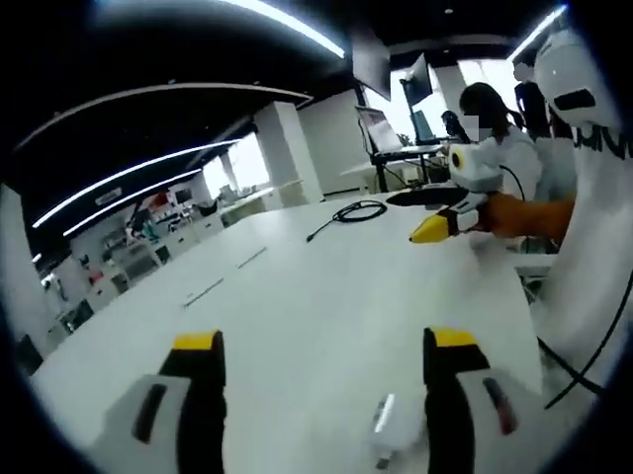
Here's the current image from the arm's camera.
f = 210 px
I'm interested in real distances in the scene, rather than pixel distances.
**Question:** distance the point at [268, 91] and the point at [237, 180]
**Answer:** ~3.56 m

**Question:** How big is the depth gap between the point at [268, 91] and the point at [279, 222]?
**Answer:** ~2.52 m

**Question:** ok so the point at [388, 104] and the point at [300, 61], which one is further away from the camera in this shot
**Answer:** The point at [388, 104]

**Question:** Say the depth of the point at [305, 346].
**Answer:** ~0.22 m

